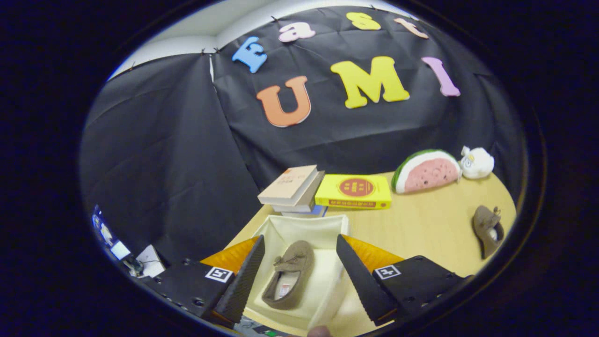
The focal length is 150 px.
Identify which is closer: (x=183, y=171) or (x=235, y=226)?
(x=183, y=171)

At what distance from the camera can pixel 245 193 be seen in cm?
100.8

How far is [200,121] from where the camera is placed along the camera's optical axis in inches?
29.07

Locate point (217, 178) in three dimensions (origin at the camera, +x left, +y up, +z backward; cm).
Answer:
(54.7, -5.6, -84.7)

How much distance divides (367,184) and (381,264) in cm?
50.1

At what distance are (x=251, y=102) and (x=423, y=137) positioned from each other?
107.0cm

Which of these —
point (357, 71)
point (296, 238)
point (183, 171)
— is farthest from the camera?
point (183, 171)

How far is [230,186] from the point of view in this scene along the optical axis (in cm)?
91.9

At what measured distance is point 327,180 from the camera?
620 millimetres

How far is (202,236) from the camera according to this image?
2.281 feet

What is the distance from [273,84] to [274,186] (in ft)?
2.219

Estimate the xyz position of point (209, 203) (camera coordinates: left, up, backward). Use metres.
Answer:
(0.584, -0.232, -0.783)

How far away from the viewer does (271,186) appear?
67.2 cm

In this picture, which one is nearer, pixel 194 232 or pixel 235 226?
pixel 194 232

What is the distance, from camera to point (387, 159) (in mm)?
744

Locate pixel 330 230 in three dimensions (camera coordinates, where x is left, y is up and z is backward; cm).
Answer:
(-5.6, -14.8, -29.6)

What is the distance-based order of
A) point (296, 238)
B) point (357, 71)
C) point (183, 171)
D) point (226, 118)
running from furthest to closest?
point (226, 118) → point (183, 171) → point (357, 71) → point (296, 238)

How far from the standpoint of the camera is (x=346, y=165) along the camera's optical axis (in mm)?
844

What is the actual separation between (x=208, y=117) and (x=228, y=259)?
101.4cm

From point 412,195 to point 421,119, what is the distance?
1.617 feet

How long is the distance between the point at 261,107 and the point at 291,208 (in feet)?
2.395

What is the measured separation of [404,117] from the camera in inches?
24.07

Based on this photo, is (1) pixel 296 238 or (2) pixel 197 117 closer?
(1) pixel 296 238
